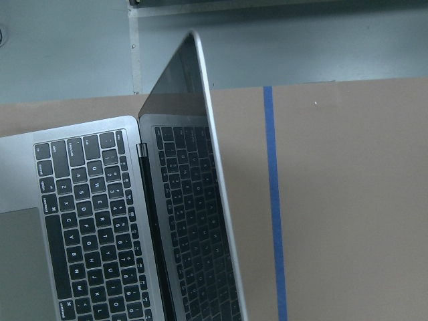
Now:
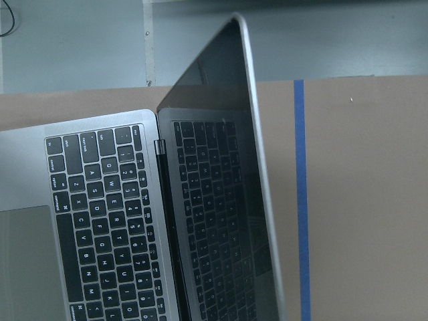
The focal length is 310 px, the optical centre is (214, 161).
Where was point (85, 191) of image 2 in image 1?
[72, 193]
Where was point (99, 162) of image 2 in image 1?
[85, 165]
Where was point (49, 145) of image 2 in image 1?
[37, 151]
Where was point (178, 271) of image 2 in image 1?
[161, 266]
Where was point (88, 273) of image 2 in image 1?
[76, 271]
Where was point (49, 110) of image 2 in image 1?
[38, 119]
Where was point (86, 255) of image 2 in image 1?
[74, 254]
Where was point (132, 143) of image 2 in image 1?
[115, 147]
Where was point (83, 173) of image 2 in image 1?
[70, 176]
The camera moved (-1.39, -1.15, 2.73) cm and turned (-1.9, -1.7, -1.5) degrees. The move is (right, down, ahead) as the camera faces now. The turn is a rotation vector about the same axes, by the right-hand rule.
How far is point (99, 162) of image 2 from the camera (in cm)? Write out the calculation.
Same point in image 1: (85, 165)
Lens distortion: small
Corrected for the turn = (85, 165) rotated by (1.9, 1.7, 1.5) degrees = (96, 152)
Disparity in y = 152 - 162 = -10 px
Pixels from centre = 152 - 161 = -9 px
Depth = (focal length * move down - pixels from centre * move ahead) / disparity = (310 * (-1.15) - (-9) * 2.73) / (-10) = (-356.5 - (-24.57)) / (-10) = -331.93 / (-10) = 33.2 cm
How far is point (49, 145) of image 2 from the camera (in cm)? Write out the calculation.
Same point in image 1: (37, 151)
Lens distortion: small
Corrected for the turn = (37, 151) rotated by (1.9, 1.7, 1.5) degrees = (49, 136)
Disparity in y = 136 - 145 = -9 px, too small to triangulate
Estimated depth ≈ 32.5 cm
